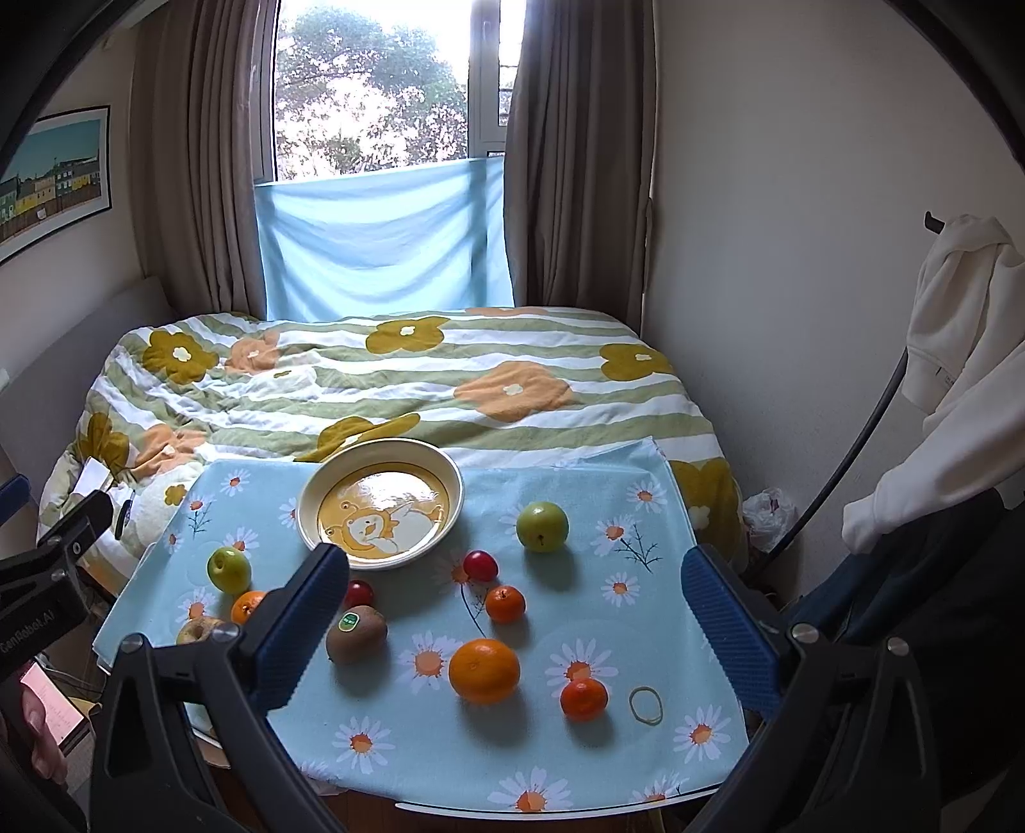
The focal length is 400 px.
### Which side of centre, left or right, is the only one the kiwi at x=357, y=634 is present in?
left

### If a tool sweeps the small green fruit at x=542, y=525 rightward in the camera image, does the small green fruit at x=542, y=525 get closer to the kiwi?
no

